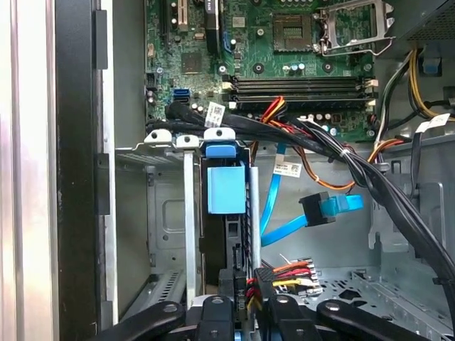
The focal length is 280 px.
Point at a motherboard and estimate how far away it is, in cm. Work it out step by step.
Position in the image: (234, 53)
Endpoints: (146, 70), (373, 70)
Apparent size = 373 - 146 = 227 px
Physical size ≈ 24.4 cm
Depth = focal length * physical size / apparent size = 280 * 24.4 / 227 = 30.1 cm
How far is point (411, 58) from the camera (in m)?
0.288
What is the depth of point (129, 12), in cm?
24.4
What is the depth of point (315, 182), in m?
0.315
